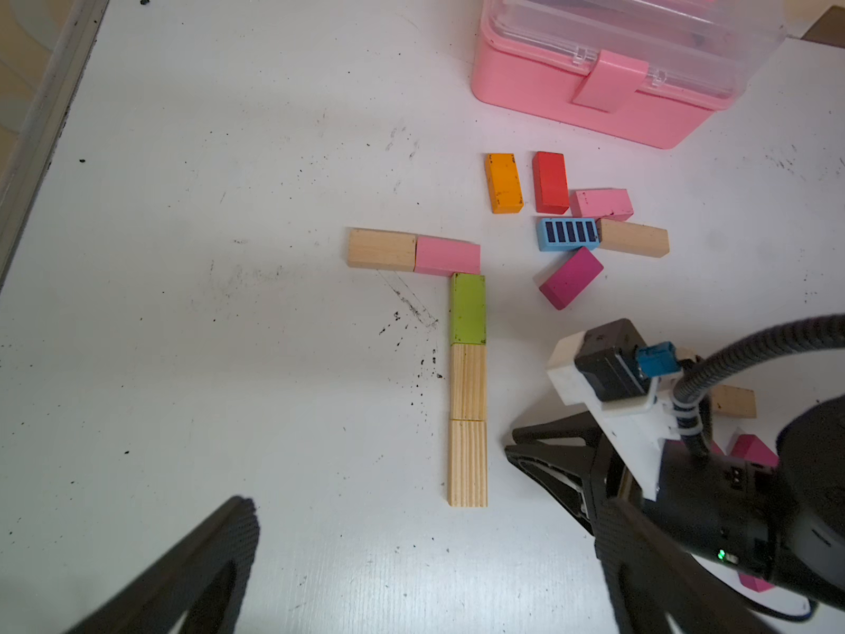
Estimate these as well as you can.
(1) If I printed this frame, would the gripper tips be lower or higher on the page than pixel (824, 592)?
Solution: In the frame, the gripper tips appear higher than pixel (824, 592).
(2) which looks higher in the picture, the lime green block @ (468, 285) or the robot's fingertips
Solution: In the picture, the lime green block @ (468, 285) appears higher than the robot's fingertips.
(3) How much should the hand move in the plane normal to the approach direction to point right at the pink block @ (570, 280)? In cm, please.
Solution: To line the gripper up with the pink block @ (570, 280) in its own frame, it should move 13.2cm to the right and 3.4cm down.
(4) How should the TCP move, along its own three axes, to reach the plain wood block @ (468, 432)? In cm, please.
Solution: The hand-frame displacement from the fingertips to the plain wood block @ (468, 432) is 3.1cm to the right, 11.7cm down and 15.0cm forward.
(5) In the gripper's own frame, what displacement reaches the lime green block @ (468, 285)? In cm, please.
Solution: It's 3.4cm to the right, 3.1cm down and 22.9cm forward.
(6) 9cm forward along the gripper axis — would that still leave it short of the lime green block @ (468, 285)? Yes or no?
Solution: yes
